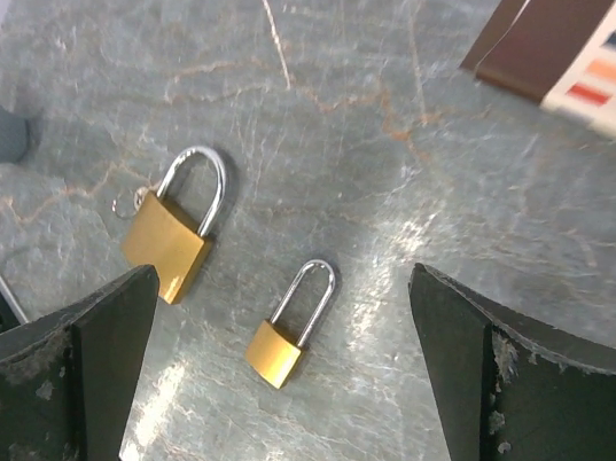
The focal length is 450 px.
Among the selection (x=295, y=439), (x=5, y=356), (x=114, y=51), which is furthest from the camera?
(x=114, y=51)

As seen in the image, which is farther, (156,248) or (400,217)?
(156,248)

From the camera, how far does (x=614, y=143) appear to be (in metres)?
0.187

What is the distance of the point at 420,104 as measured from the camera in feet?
0.750

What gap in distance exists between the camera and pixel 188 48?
1.037 ft

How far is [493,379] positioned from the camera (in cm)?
9.4

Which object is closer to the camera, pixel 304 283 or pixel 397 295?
pixel 397 295

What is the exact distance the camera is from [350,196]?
24.6 cm

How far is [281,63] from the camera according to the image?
0.274m

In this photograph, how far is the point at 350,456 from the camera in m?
0.237

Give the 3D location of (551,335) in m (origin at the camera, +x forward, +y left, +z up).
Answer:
(0.091, -0.048, -0.021)

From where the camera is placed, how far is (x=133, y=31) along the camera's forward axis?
35.0cm

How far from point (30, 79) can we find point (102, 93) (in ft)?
0.418

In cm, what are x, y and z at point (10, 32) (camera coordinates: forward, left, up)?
(45.7, 31.9, 21.3)

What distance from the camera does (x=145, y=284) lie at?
0.137 m

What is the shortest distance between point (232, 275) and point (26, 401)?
0.209 metres

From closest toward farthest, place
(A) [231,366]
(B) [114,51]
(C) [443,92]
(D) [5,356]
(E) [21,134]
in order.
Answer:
(D) [5,356] < (C) [443,92] < (A) [231,366] < (B) [114,51] < (E) [21,134]

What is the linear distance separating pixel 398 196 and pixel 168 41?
21.9 centimetres

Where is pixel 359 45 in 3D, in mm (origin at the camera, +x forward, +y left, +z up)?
(248, -29, 104)

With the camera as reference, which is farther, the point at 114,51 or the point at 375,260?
the point at 114,51

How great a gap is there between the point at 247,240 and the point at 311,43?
126mm

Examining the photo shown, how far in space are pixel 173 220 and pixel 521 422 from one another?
246mm

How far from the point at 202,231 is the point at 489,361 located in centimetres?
21.7
